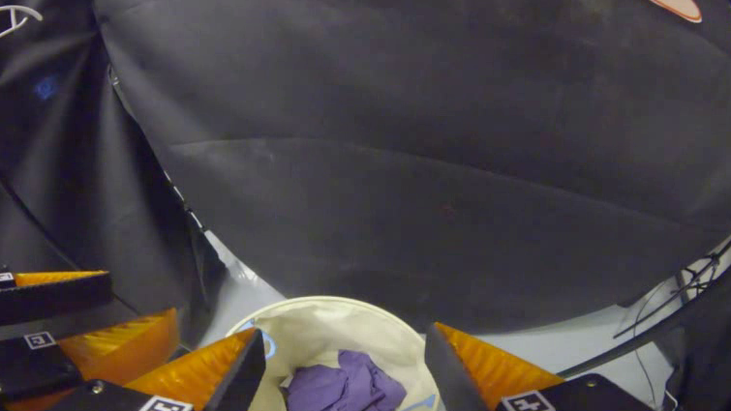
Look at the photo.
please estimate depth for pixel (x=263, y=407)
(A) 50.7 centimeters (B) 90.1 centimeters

A

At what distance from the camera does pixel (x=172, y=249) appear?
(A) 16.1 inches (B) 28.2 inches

B

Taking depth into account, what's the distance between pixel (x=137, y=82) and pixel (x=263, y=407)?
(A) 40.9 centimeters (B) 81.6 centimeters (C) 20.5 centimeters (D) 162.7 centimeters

B

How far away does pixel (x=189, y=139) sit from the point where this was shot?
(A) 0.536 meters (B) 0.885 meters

A

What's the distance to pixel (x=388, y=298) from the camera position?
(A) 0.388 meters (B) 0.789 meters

B

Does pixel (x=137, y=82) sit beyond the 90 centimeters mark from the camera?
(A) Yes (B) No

B

